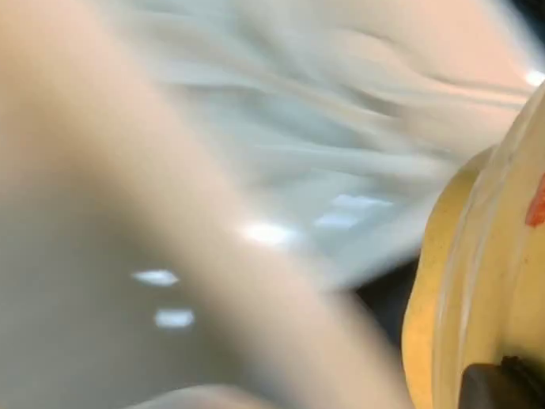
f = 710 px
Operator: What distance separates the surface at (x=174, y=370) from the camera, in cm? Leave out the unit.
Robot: 40.5
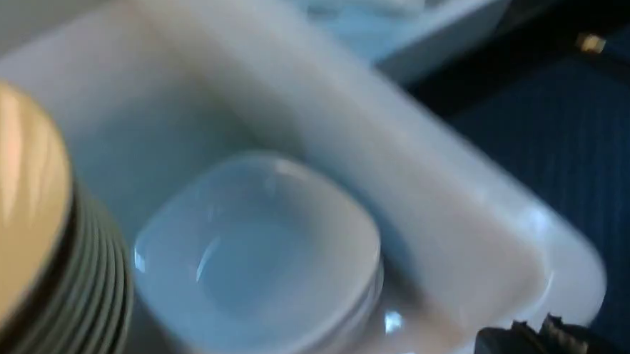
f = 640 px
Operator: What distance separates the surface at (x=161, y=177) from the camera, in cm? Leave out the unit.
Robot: 47.9
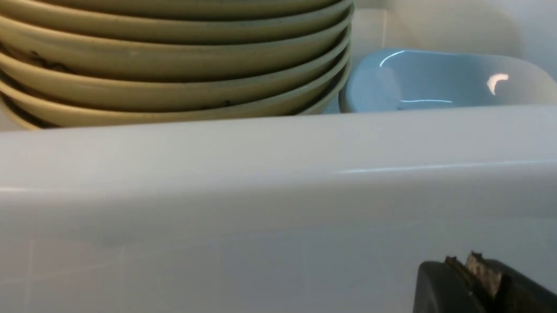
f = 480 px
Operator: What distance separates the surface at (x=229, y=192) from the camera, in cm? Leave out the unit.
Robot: 10.4
